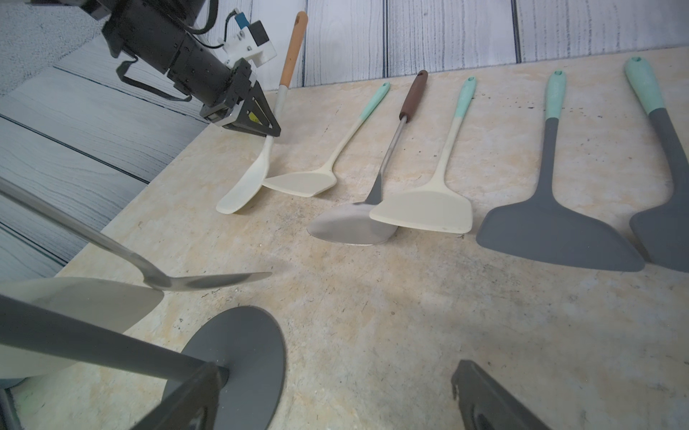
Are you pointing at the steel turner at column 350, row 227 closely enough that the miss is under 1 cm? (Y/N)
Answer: N
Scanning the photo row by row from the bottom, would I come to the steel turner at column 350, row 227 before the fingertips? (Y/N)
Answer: N
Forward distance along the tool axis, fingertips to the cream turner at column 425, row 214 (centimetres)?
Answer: around 15.1 cm
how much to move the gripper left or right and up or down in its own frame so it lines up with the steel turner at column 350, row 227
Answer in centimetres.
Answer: right 0.9 cm / down 2.9 cm
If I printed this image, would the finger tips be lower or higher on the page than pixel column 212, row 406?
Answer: higher
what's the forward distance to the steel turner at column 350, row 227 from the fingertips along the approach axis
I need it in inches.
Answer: around 6.9 in
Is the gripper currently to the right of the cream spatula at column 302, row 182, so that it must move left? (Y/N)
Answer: Y
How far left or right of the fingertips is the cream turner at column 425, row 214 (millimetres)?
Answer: right 80 mm
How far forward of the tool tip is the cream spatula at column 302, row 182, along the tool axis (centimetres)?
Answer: around 25.6 cm
